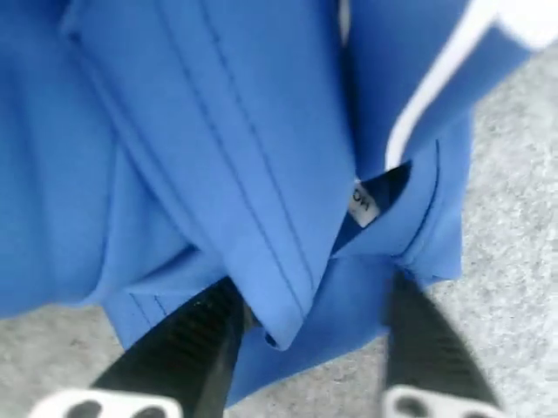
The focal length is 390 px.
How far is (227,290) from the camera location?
0.11 metres

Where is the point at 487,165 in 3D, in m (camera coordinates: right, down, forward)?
(0.072, -0.016, 0.142)

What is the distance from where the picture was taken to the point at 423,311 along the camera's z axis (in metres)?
0.10

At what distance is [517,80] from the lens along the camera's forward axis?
5.32 inches

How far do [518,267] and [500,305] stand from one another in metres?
0.02

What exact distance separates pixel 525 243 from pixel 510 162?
0.04m

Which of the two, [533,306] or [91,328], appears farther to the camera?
[533,306]

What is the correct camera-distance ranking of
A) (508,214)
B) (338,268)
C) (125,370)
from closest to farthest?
(125,370) → (338,268) → (508,214)

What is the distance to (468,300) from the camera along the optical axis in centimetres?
15.8

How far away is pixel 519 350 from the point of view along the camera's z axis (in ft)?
0.56

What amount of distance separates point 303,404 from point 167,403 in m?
0.09

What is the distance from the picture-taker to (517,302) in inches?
6.41

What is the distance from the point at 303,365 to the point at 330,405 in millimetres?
35

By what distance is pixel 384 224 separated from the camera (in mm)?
122

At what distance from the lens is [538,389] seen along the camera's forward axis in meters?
0.18

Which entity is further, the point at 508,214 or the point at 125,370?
the point at 508,214

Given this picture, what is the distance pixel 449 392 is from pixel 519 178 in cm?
9.9

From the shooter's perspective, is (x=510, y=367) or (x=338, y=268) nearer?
(x=338, y=268)

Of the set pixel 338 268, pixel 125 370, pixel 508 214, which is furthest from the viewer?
pixel 508 214

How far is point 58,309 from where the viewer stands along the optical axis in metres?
0.13

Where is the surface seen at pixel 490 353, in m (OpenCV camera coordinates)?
(0.086, 0.062, 0.168)

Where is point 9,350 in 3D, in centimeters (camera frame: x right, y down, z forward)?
(-9.0, 4.6, 12.7)

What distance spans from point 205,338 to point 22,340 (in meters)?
0.07
